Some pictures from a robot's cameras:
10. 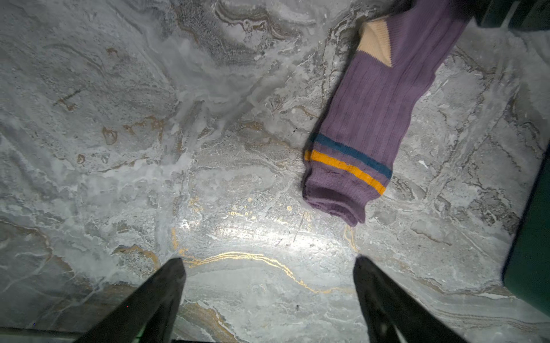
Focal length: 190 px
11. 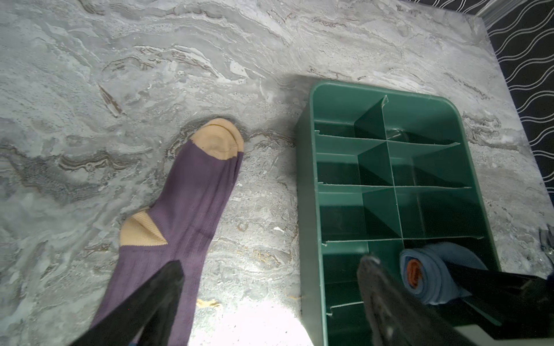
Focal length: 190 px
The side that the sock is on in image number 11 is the left.
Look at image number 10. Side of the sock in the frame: right.
